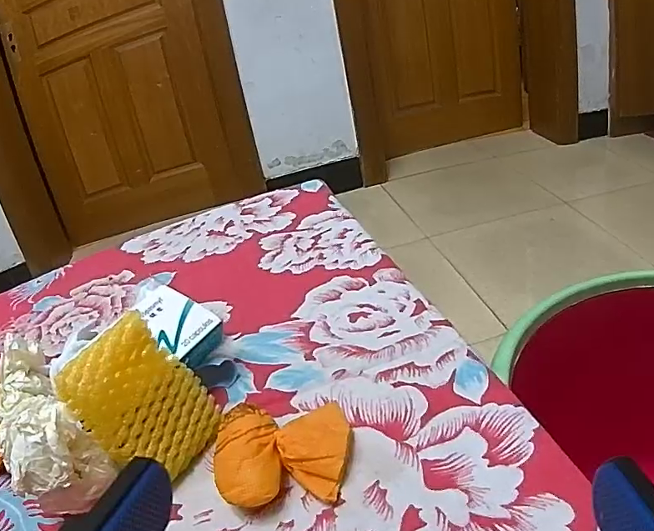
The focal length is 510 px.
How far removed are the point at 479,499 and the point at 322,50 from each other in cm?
169.8

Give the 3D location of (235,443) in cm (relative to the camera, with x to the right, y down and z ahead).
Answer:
(-4.2, 7.9, 21.9)

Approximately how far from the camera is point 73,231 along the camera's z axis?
2023mm

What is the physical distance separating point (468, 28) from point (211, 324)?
6.887 feet

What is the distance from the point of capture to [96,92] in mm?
1774

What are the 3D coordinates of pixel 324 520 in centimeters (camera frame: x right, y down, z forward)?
(-0.3, 10.9, 20.1)

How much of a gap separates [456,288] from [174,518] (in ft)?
3.733

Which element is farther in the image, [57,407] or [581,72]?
[581,72]

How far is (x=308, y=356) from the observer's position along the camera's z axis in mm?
299

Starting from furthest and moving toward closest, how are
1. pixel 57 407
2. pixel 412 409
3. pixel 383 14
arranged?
pixel 383 14 > pixel 412 409 > pixel 57 407

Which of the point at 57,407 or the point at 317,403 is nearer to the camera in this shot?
the point at 57,407

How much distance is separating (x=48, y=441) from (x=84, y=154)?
1966 mm

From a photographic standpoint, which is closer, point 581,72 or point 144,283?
point 144,283

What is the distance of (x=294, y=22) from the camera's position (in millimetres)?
1596

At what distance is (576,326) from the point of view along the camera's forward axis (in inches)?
13.70

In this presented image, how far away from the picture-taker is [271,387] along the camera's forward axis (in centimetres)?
28.2

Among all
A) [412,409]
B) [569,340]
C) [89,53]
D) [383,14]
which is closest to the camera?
[412,409]

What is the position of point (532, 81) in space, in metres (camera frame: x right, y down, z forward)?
(0.901, -0.853, 2.078)

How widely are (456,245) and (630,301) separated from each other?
1123 millimetres

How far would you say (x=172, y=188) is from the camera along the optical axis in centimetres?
199.6

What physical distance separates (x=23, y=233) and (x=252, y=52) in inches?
42.24

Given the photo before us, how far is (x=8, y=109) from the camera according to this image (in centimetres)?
165.2

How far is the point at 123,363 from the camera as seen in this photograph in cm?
21.9
